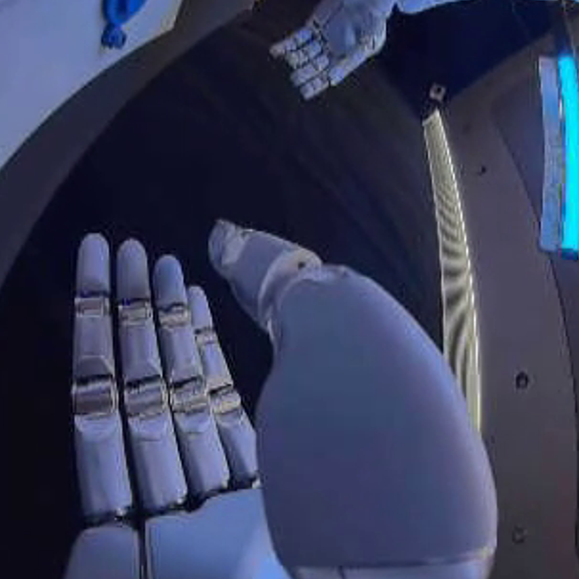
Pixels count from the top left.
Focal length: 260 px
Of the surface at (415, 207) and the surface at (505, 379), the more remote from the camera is the surface at (415, 207).
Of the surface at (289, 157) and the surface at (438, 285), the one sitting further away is the surface at (438, 285).
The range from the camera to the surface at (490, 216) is 1.50 m.
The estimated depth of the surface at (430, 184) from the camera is 1.86 m.
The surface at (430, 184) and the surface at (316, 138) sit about 1.21 m from each other.
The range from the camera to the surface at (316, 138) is 1.18 m.
